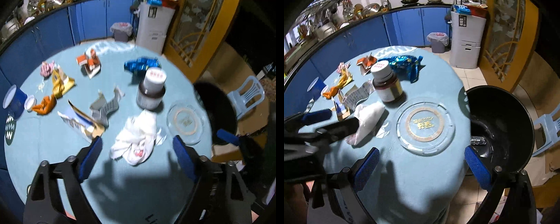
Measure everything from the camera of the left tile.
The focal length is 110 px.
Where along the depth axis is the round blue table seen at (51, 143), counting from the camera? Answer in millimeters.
137

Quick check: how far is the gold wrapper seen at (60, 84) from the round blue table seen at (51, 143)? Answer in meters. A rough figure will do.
0.13

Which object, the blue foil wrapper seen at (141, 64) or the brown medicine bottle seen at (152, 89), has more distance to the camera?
blue foil wrapper

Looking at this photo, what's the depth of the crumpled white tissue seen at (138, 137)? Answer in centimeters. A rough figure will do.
14

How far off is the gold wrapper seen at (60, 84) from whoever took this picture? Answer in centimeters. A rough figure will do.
19

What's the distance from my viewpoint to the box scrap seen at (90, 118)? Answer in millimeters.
152

